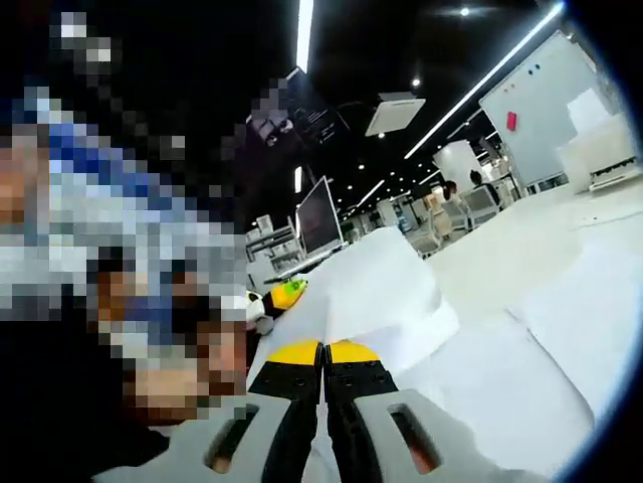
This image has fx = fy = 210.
- From the camera's point of view, is pixel (369, 67) or pixel (257, 237) farther away?
A. pixel (257, 237)
B. pixel (369, 67)
- A
- checking depth order, pixel (463, 298) or pixel (456, 375) nearer the camera?
A. pixel (463, 298)
B. pixel (456, 375)
- B
- How far is pixel (456, 375) to pixel (369, 67)?
A. 1.78m
B. 3.04m
- B
- Say which is more distant from the camera: pixel (274, 149) or pixel (466, 198).
A. pixel (466, 198)
B. pixel (274, 149)
- A
- What's the straight distance from pixel (274, 149) over to pixel (399, 83)?
A. 2.83m
B. 1.97m
- A
